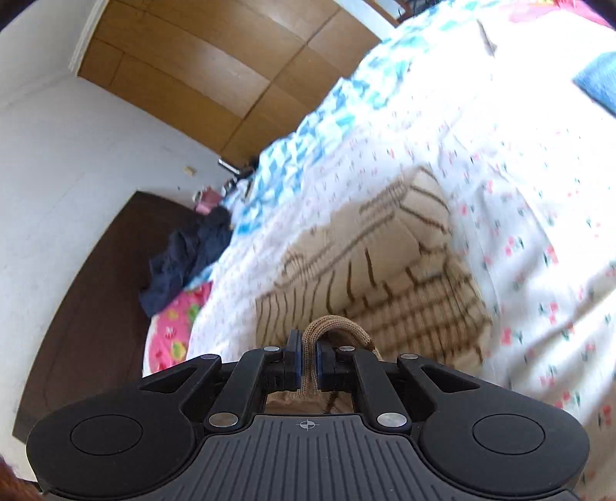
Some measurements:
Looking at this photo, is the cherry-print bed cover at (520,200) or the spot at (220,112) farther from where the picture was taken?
The spot at (220,112)
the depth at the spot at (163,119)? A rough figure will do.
7 ft
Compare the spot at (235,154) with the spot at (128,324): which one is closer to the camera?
The spot at (128,324)
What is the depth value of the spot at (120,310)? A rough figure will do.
3 ft
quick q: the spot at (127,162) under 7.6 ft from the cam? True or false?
True
